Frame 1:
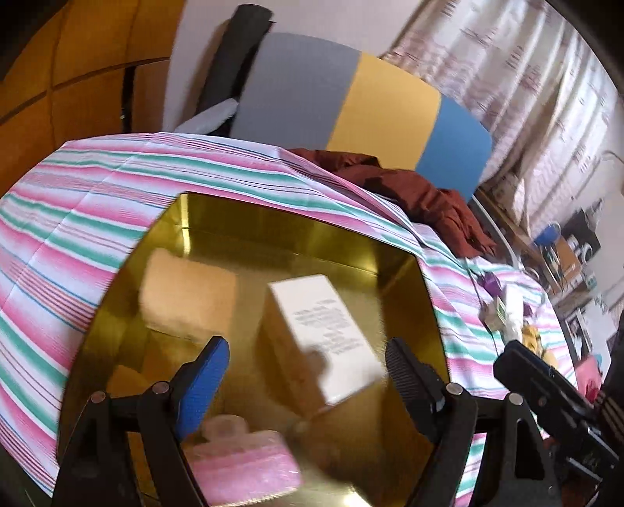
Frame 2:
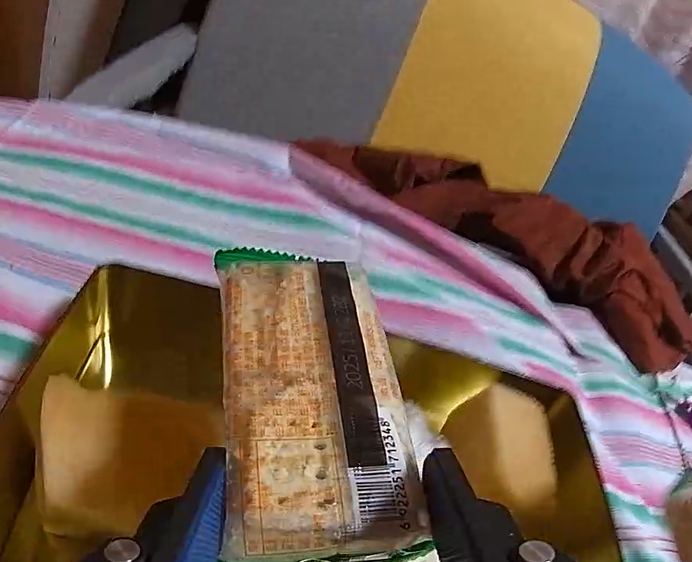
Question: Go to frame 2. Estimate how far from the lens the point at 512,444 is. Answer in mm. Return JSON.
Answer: {"answer_mm": 205}

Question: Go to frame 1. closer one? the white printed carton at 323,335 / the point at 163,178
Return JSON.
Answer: {"answer": "white printed carton at 323,335"}

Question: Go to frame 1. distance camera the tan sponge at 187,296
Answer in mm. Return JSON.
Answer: {"answer_mm": 156}

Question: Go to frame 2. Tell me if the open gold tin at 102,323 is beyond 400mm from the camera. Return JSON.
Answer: {"answer": false}

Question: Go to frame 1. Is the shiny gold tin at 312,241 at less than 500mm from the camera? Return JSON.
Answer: {"answer": true}

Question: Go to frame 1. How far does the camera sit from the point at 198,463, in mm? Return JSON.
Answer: {"answer_mm": 95}

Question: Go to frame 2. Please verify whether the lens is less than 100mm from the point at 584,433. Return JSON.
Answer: {"answer": false}

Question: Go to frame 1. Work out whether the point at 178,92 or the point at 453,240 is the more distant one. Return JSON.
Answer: {"answer": "point at 178,92"}

